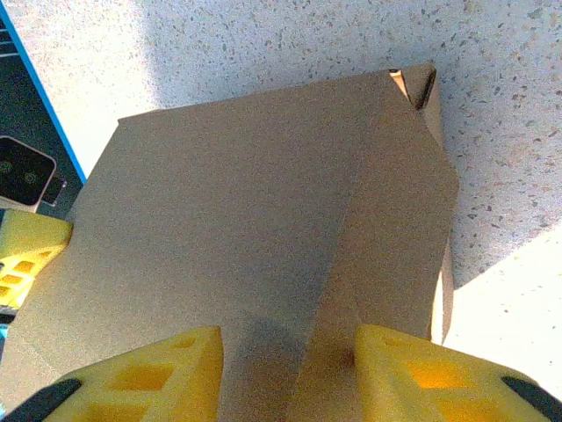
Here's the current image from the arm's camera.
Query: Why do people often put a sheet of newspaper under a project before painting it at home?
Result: It catches drips and keeps paint off the table or floor.
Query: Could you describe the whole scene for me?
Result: A brown piece of folded cardboard, likely a box, fills much of the view on a pale, speckled surface in bright light. Two yellow gripper fingers reach in from the bottom edge. At the left are another yellow piece with openings, a dark watch-like screen and a dark area with a blue edge.
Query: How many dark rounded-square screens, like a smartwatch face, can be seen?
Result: Just one
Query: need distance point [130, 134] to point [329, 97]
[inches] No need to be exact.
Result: Looks like 5 in.
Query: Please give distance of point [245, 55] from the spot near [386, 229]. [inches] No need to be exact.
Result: 7 in or so.
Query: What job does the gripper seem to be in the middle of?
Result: Folding or handling a cardboard box
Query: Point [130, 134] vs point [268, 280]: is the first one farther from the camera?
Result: Yes.
